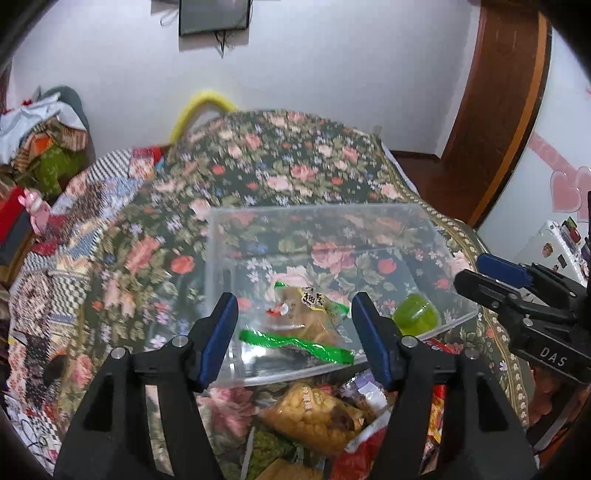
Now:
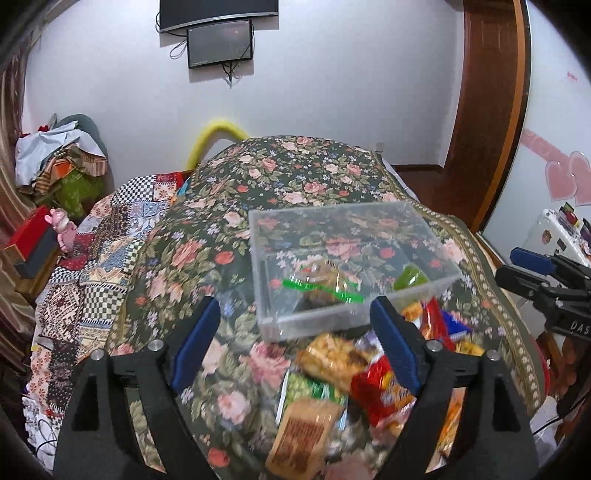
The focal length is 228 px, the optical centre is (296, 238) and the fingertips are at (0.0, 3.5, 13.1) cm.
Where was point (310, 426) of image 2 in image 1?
out of view
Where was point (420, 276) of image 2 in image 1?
[428, 309]
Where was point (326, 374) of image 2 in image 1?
[301, 436]
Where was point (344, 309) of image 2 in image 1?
[329, 368]
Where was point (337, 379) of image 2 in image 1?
[314, 443]
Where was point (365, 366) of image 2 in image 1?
[350, 432]
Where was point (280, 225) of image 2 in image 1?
[257, 219]
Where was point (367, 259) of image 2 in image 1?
[362, 274]
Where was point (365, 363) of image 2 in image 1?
[351, 425]
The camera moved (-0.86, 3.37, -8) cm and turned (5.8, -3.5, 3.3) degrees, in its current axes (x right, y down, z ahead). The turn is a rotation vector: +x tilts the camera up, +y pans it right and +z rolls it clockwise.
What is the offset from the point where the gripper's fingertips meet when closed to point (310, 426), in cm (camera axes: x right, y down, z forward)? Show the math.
In image 1: out of view, so can't triangulate
Estimated depth ≈ 12.2 cm
Right of the camera ≈ 1.0 cm
Down from the camera ≈ 13.6 cm
Offset = (right, down, depth) − fingertips = (1.0, 13.6, 12.2) − (0.0, 3.5, 13.1) = (1.0, 10.1, -0.9) cm
Would the fingertips close on that exact spot? no
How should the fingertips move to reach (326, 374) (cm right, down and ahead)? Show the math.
In image 1: (301, 436)
Lens distortion: too large to triangulate
Estimated depth ≈ 18.7 cm
Right of the camera ≈ 2.9 cm
Down from the camera ≈ 12.9 cm
Offset = (right, down, depth) − fingertips = (2.9, 12.9, 18.7) − (0.0, 3.5, 13.1) = (2.9, 9.4, 5.6) cm
Would the fingertips close on that exact spot? no
